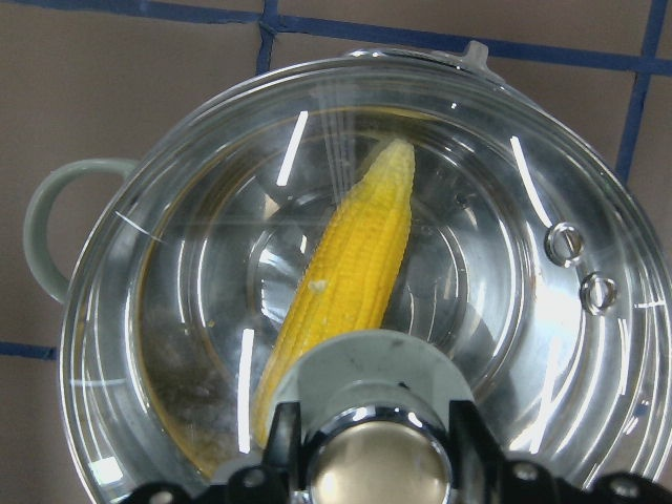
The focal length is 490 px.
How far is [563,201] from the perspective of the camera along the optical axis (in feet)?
0.658

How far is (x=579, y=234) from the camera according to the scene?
204 mm

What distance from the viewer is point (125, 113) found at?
1.032 ft

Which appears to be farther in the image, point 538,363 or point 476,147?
point 538,363

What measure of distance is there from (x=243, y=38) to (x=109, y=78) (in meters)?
0.089

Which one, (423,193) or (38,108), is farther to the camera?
(38,108)

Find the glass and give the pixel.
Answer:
(347,272)

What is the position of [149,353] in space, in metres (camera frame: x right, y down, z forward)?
(-0.087, 0.047, 0.225)

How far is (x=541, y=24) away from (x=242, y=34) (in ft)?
0.611

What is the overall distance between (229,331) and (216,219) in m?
0.068

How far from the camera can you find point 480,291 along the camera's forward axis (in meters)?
0.284

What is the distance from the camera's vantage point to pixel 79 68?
30.9cm

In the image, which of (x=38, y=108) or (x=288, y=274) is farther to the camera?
(x=38, y=108)

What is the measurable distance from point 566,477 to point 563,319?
7.0 cm

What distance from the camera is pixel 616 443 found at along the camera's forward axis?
20.8cm

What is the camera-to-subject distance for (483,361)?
0.282 m

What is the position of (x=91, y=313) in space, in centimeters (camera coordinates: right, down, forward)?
(-10.1, 2.5, 19.9)

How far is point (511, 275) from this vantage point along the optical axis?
269mm
